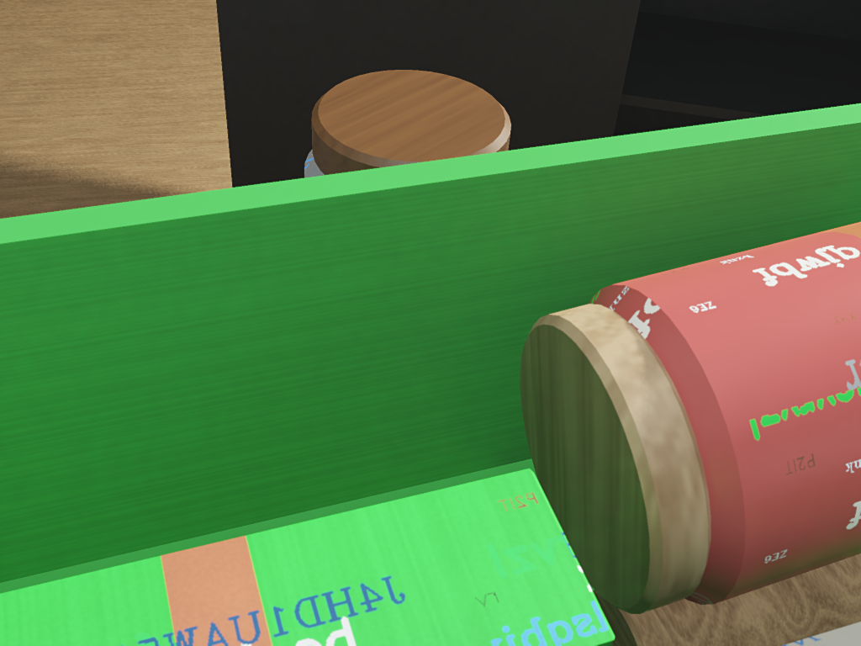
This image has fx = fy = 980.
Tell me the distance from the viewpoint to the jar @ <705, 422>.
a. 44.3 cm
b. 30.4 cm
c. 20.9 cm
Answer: c
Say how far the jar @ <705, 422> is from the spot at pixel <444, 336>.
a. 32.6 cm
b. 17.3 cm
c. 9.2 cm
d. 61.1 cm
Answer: c
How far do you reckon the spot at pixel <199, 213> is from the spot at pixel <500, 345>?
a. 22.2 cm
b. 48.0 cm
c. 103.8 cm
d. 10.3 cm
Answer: d
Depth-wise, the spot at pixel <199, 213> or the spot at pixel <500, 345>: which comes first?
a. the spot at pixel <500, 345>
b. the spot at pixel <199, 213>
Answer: b
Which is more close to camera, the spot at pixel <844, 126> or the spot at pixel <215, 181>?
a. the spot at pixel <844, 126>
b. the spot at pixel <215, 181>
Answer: a
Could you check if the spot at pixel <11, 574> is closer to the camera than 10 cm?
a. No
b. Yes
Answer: a
